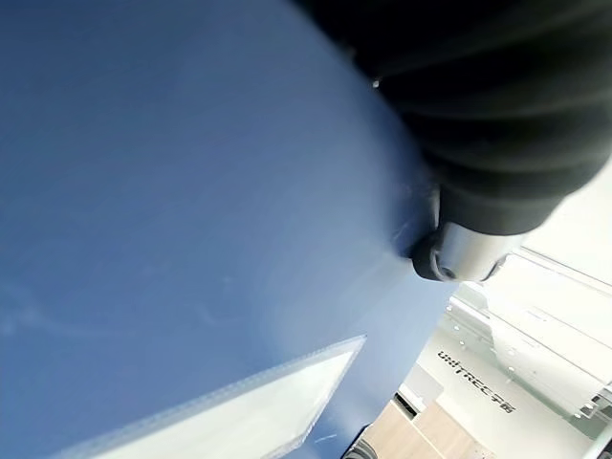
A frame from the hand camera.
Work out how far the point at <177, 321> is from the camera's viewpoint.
The point at <177, 321> sits about 64 mm away.

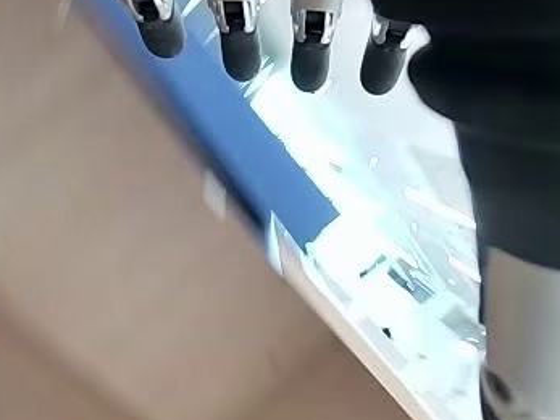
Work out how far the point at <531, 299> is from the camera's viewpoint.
The point at <531, 299> sits about 69 mm away.

